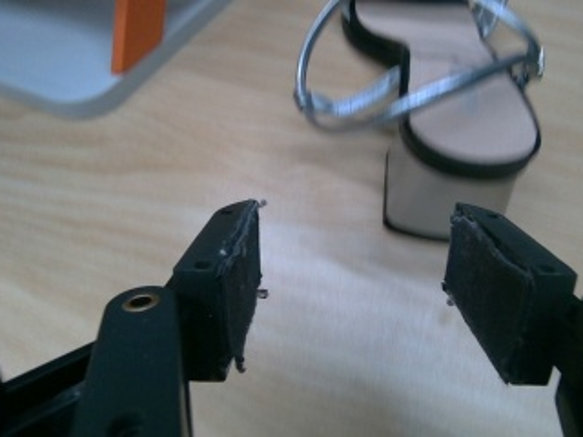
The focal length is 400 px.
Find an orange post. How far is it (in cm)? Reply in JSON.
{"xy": [139, 20], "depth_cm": 21.8}
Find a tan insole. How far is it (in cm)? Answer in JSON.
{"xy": [476, 126], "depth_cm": 15.8}
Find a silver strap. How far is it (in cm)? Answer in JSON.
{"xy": [345, 110], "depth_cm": 19.8}
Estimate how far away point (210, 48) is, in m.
0.256
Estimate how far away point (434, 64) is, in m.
0.202
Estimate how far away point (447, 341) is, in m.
0.154
